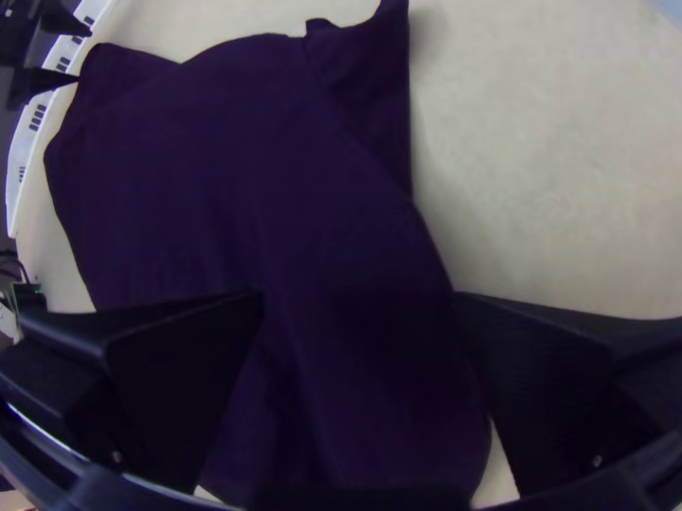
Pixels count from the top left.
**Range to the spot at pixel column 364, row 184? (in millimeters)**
Depth: 145 millimeters.

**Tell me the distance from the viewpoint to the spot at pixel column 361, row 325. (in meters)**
Close to 0.145 meters.

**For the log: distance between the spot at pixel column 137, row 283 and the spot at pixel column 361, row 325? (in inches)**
Roughly 6.5 inches in a straight line.

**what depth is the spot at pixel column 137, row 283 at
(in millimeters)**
Depth: 201 millimeters.

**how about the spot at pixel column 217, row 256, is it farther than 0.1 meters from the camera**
Yes

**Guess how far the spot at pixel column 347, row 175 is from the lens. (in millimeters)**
147 millimeters, roughly.

